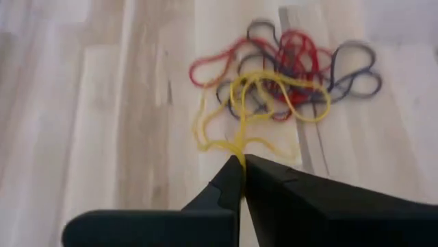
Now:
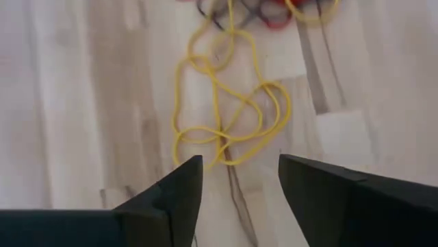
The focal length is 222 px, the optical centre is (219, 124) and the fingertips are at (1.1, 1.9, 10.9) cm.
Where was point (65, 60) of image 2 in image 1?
[98, 123]
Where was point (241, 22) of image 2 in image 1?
[251, 113]
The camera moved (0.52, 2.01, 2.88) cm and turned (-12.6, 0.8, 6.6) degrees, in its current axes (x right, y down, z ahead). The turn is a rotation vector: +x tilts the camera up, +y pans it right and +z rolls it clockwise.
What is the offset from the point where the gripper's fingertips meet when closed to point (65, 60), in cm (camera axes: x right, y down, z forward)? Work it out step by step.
In image 1: (98, 123)
Lens distortion: small
Corrected for the turn = (98, 123) rotated by (12.6, -0.8, -6.6) degrees = (89, 88)
Parallax in y = 88 - 60 = 28 px
Pixels from centre = 88 - 124 = -36 px
Depth = (focal length × move down - pixels from centre × move ahead) / parallax = (222 × 2.01 - (-36) × 2.88) / 28 = (446.22 - (-103.68)) / 28 = 549.9 / 28 = 19.6 cm
Right of the camera ≈ -13.8 cm
Down from the camera ≈ -5.7 cm
Offset = (right, down, depth) - fingertips = (-13.8, -5.7, 19.6) - (1.1, 1.9, 10.9) = (-14.9, -7.6, 8.7) cm
Between the fingers? no
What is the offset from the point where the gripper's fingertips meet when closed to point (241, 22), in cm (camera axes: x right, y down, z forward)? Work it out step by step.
In image 1: (251, 113)
Lens distortion: small
Corrected for the turn = (251, 113) rotated by (12.6, -0.8, -6.6) degrees = (245, 59)
Parallax in y = 59 - 22 = 37 px
Pixels from centre = 59 - 124 = -65 px
Depth = (focal length × move down - pixels from centre × move ahead) / parallax = (222 × 2.01 - (-65) × 2.88) / 37 = (446.22 - (-187.2)) / 37 = 633.42 / 37 = 17.1 cm
Right of the camera = (x - centre x) × depth / focal length = (241 - 219) × 17.1 / 222 = 1.7 cm
Down from the camera = (y - centre y) × depth / focal length = (22 - 124) × 17.1 / 222 = -7.9 cm
Offset = (right, down, depth) - fingertips = (1.7, -7.9, 17.1) - (1.1, 1.9, 10.9) = (0.6, -9.8, 6.2) cm
Between the fingers? no
